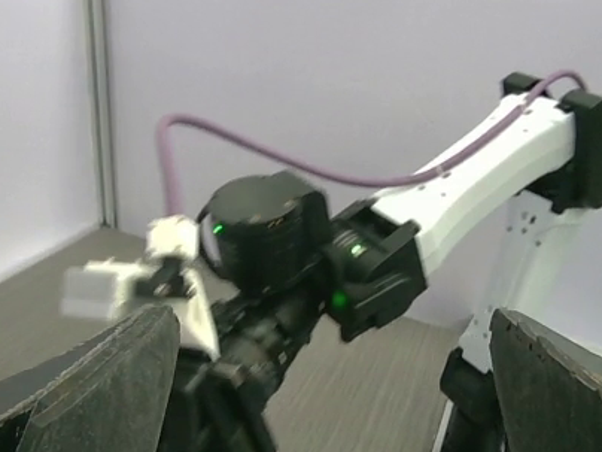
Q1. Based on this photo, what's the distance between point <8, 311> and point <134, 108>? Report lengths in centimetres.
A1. About 40.5 cm, straight-line.

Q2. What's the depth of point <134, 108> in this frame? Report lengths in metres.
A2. It's roughly 1.065 m from the lens.

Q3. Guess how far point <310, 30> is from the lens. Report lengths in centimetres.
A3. 88.0 cm from the camera.

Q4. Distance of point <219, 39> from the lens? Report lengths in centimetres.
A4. Roughly 94.7 cm from the viewpoint.

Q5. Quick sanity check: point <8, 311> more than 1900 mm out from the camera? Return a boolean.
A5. False

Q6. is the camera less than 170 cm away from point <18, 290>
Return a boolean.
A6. True

